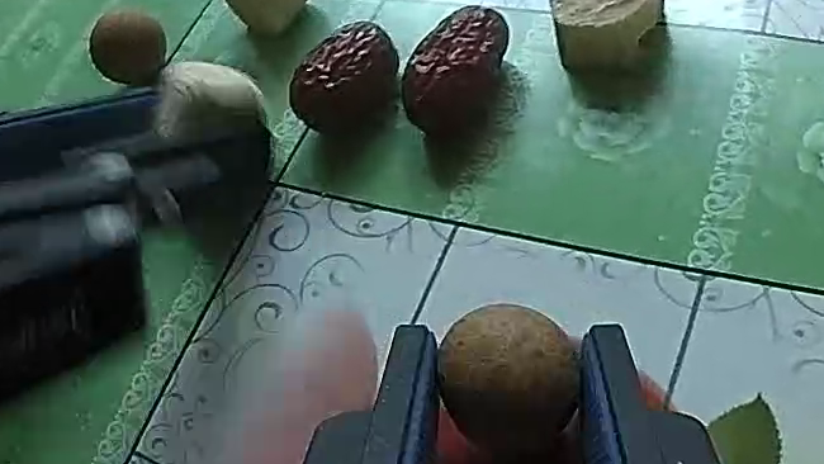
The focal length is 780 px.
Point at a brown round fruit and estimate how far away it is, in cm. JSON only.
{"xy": [503, 361], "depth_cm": 11.1}
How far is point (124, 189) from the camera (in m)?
0.11
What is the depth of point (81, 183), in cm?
11.0
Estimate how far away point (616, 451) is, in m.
0.09
